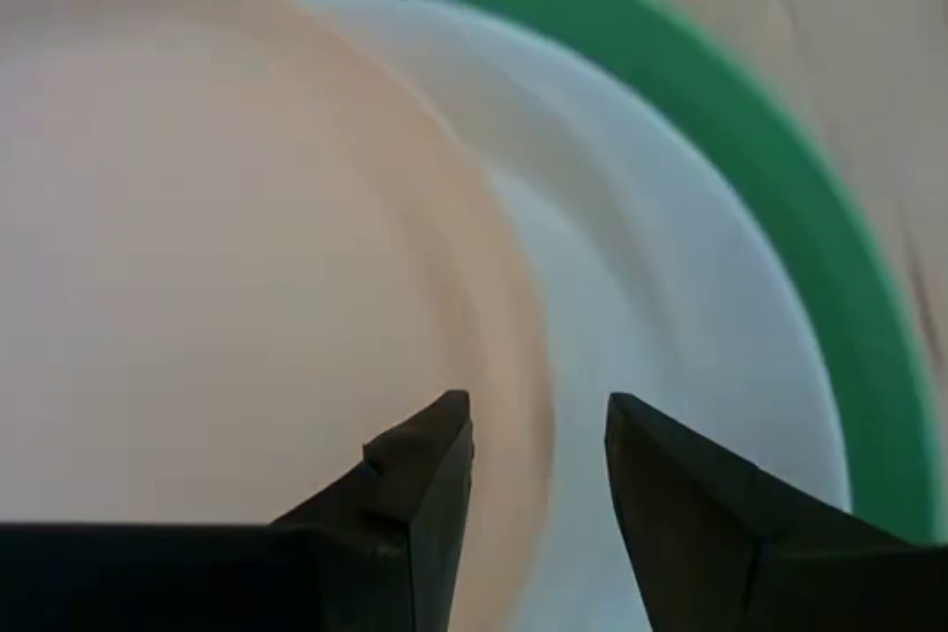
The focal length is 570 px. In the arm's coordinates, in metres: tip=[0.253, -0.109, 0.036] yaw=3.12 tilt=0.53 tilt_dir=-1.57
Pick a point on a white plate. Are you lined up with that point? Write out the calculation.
White plate: at (657, 351)
Spot straight below the gripper: (512, 421)
Error right in the image ≈ 0.036 m
Error up in the image ≈ 0.017 m
Image right, in the arm's axes = (cos(yaw), sin(yaw)) = (cos(3.12), sin(3.12)) = (-1.000, 0.022)
Image up, in the arm's axes = (-sin(yaw), cos(yaw)) = (-0.022, -1.000)
Move = error right · image right + error up · image up = 0.036 · (-1.000, 0.022) + 0.017 · (-0.022, -1.000) = (-0.036, -0.016) m
Target = tip + move = (0.253, -0.109) + (-0.036, -0.016) = (0.217, -0.125) m
Length of the move = √((-0.036)² + (-0.016)²) = 0.039 m
Lined up (within 0.02 m)? 0.039 ≥ 0.02, so no
